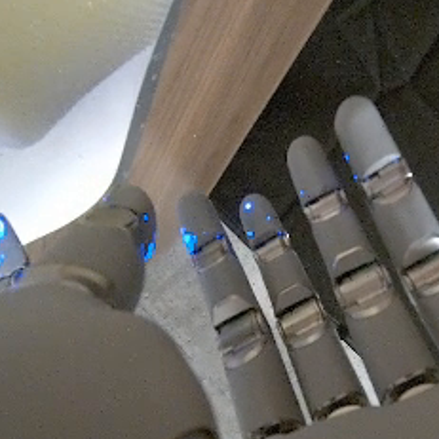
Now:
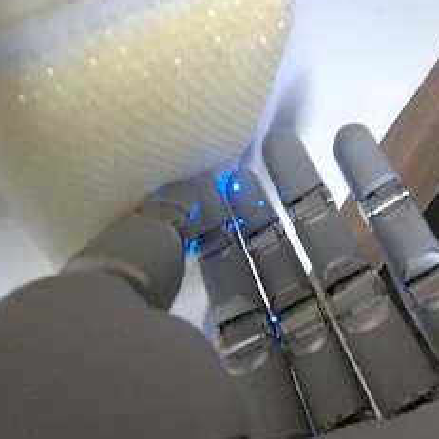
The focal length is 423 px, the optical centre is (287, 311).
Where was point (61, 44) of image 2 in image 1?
out of view
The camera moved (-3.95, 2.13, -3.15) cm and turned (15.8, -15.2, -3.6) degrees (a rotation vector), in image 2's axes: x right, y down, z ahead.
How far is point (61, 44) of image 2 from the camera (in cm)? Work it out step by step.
Match in image 1: out of view, so can't triangulate
Depth by eye ≈ 9.0 cm
